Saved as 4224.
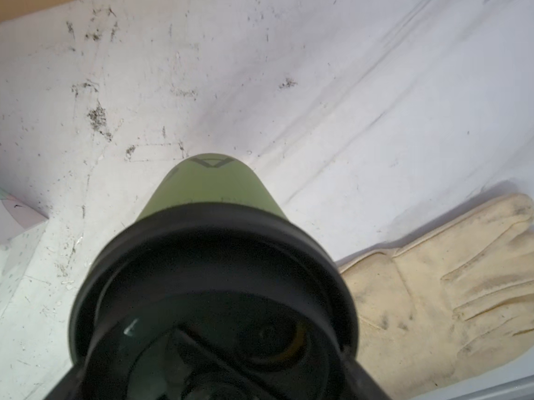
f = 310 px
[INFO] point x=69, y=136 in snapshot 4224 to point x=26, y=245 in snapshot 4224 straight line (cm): 9
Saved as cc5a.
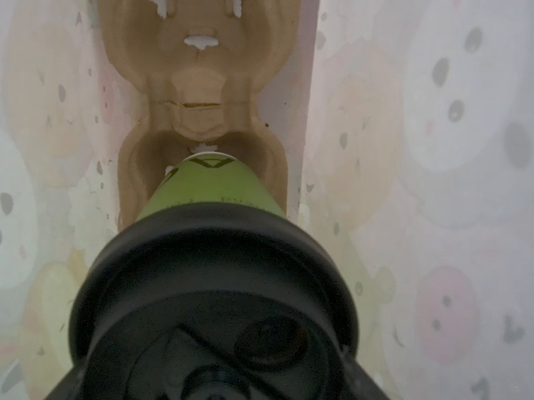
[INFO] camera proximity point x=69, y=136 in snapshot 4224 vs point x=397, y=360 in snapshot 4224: point x=69, y=136 in snapshot 4224
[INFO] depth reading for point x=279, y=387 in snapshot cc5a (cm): 8
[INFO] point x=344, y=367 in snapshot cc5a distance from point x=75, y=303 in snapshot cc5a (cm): 7
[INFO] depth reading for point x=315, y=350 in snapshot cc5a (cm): 8
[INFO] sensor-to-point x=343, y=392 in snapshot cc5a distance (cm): 8
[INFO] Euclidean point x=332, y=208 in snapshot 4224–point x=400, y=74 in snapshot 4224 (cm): 11
